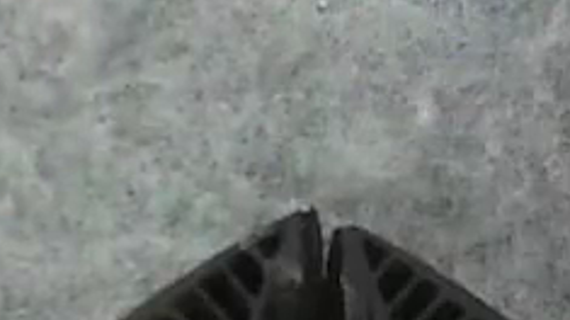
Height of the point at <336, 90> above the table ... 0 mm.
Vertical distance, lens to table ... 144 mm.
